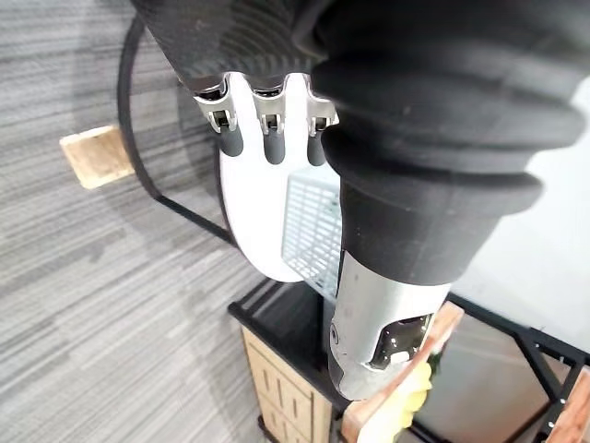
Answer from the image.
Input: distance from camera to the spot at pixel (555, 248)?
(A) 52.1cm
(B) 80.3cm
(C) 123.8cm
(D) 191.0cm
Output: (B) 80.3cm
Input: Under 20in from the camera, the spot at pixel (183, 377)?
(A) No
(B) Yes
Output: (A) No
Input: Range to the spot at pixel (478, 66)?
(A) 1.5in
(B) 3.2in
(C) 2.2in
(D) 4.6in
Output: (C) 2.2in
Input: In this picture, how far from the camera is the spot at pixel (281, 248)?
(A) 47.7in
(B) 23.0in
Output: (B) 23.0in
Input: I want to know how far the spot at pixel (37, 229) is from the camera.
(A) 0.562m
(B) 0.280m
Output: (A) 0.562m
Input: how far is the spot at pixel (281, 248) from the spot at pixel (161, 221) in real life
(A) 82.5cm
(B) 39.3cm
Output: (B) 39.3cm
